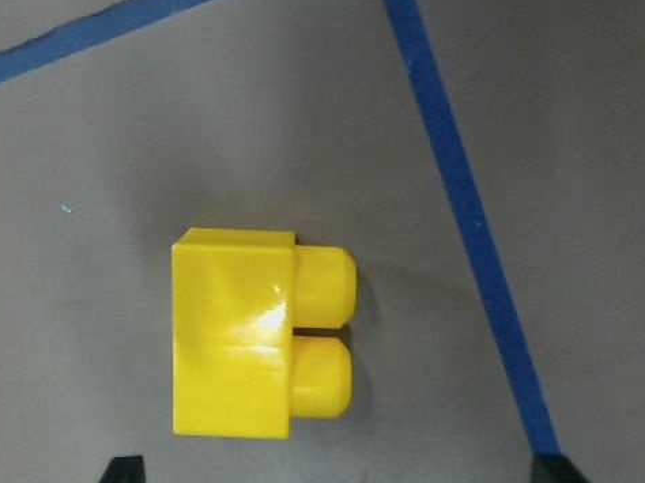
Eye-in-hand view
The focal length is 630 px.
Query: What is the distance between the camera and pixel (618, 427)?
A: 41 cm B: 23 cm
Result: B
Query: Pixel (59, 455) is how far from the camera?
A: 50 cm B: 11 cm C: 5 cm D: 23 cm
Result: D
Query: I'm checking: pixel (191, 233) further than 40 cm from the camera?
A: Yes B: No
Result: B
Query: What's the depth of pixel (596, 55) in this frame?
A: 21 cm B: 45 cm C: 10 cm D: 96 cm
Result: A
Query: What distance is pixel (184, 82) from the camera at?
A: 21 cm B: 9 cm
Result: A
Query: How far does pixel (79, 76) lie from the point of view of this shot?
A: 35 cm B: 21 cm
Result: B
Query: Please report the distance between the lens and pixel (339, 3).
A: 20 cm B: 10 cm C: 5 cm D: 3 cm
Result: A
Query: So how far is pixel (191, 233) from pixel (339, 3)?
A: 9 cm B: 15 cm
Result: A
